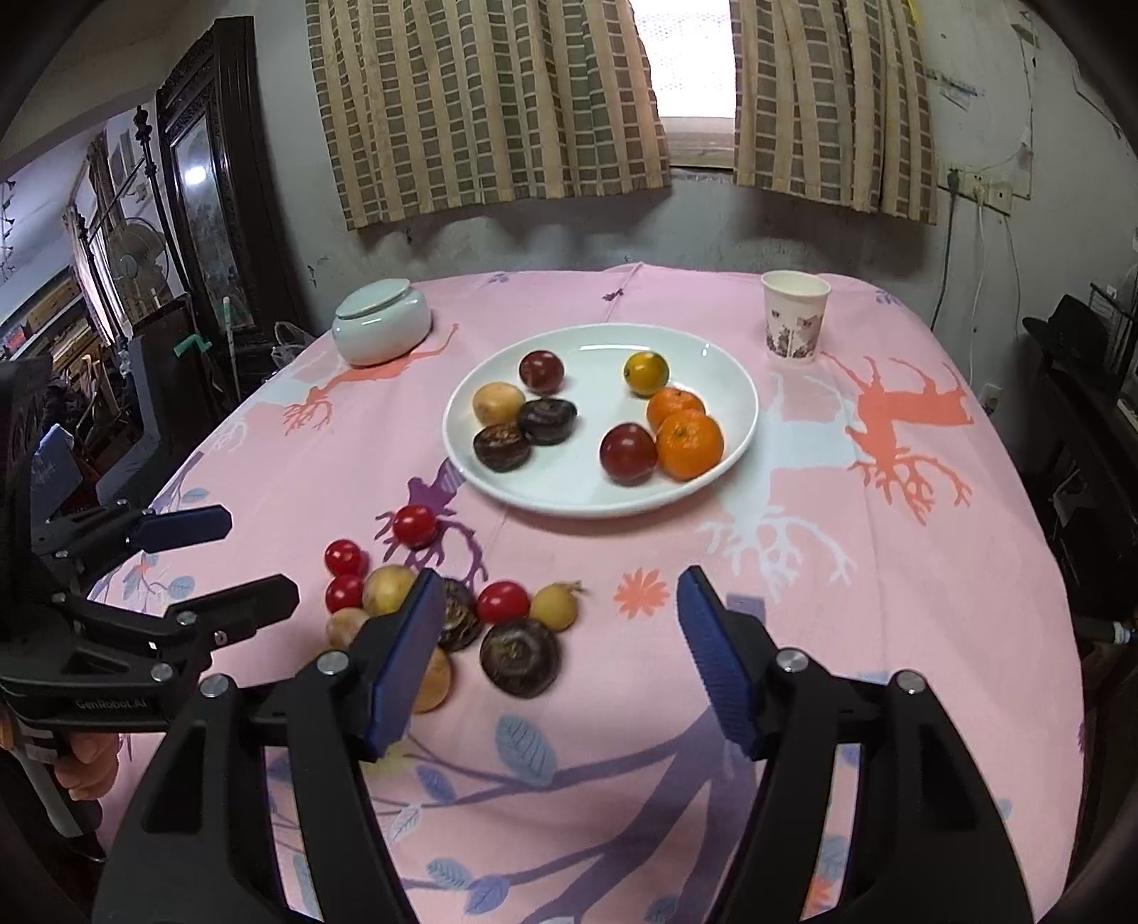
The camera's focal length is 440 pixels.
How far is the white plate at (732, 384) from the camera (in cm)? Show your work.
Physical size ≈ 24.8 cm
Edge pixels: (442, 434), (759, 408)
Apparent size = √((759 − 442)² + (434 − 408)²) = 318 px
Depth = focal length × physical size / apparent size = 440 × 24.8 / 318 = 34.3 cm
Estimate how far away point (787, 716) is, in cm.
6.1
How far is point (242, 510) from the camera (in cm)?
34.9
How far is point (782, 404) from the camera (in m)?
0.347
